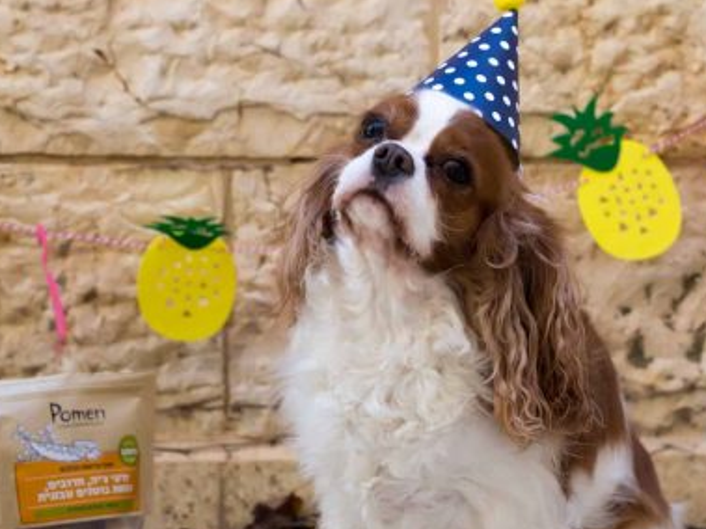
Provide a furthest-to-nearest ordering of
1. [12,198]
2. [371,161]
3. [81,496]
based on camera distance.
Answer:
[12,198]
[81,496]
[371,161]

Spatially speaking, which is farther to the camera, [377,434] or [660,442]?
[660,442]

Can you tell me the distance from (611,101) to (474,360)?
1601mm

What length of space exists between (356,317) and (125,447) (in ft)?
2.17

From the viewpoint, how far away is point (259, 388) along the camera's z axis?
13.7 ft

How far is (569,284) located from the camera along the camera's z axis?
2.80 m

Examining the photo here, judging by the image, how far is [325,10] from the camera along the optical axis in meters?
4.06

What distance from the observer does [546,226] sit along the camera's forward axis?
9.22ft

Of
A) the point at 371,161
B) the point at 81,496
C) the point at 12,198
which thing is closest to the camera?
the point at 371,161

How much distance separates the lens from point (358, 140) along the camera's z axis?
2802 mm

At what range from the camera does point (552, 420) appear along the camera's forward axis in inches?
109

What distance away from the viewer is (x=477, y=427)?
279 centimetres

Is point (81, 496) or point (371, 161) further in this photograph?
point (81, 496)

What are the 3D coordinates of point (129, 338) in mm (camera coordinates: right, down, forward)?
(-612, 202, 4086)

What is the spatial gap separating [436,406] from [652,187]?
134cm

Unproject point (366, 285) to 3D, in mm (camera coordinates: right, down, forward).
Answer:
(24, 40, 2792)

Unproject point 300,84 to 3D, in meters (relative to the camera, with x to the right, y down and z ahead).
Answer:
(-0.14, -0.49, 4.08)

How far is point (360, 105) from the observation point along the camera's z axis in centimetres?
410

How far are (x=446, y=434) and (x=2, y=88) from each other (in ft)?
5.92

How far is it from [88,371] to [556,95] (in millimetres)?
1492

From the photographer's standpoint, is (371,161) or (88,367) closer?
(371,161)

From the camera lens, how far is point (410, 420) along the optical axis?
2.79 m

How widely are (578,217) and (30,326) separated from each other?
60.5 inches
